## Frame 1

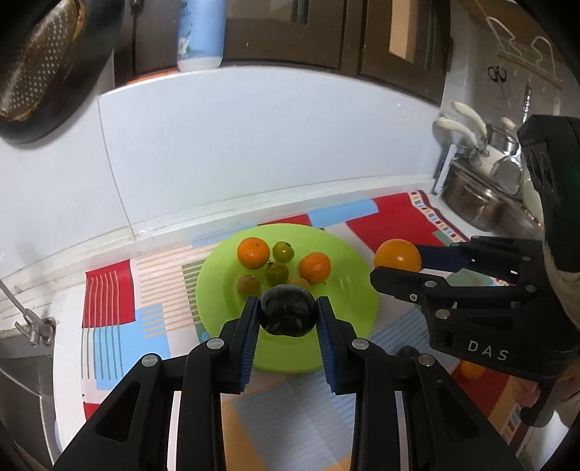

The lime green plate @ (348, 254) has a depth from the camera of 30 centimetres.
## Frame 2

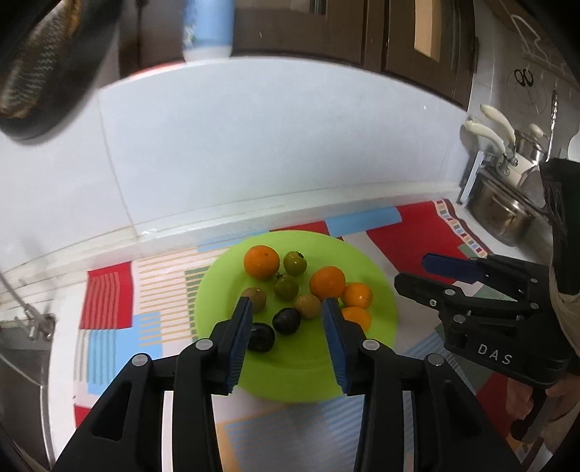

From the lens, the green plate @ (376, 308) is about 22 centimetres away.
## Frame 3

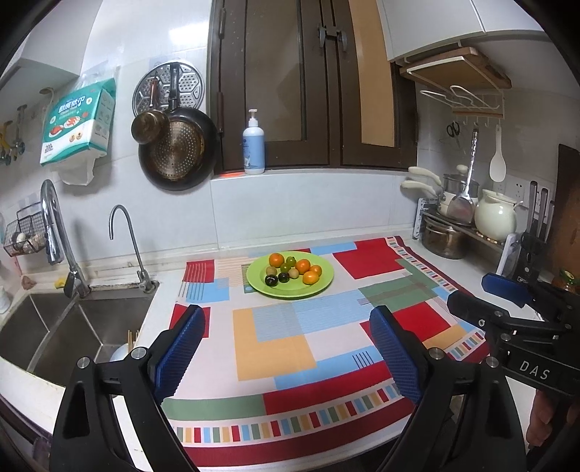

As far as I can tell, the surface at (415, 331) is 36 centimetres from the camera.
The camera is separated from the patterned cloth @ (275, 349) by 35 centimetres.
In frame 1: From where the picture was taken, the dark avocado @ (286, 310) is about 10 centimetres away.
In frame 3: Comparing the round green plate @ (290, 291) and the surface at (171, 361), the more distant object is the round green plate @ (290, 291).
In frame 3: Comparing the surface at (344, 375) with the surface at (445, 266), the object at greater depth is the surface at (445, 266).
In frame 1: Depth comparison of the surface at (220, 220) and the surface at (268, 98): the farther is the surface at (220, 220).
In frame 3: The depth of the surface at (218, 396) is 26 centimetres.
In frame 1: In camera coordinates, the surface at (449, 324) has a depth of 7 centimetres.
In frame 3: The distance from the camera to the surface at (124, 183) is 49 centimetres.
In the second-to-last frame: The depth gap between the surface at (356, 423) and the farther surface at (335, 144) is 13 centimetres.
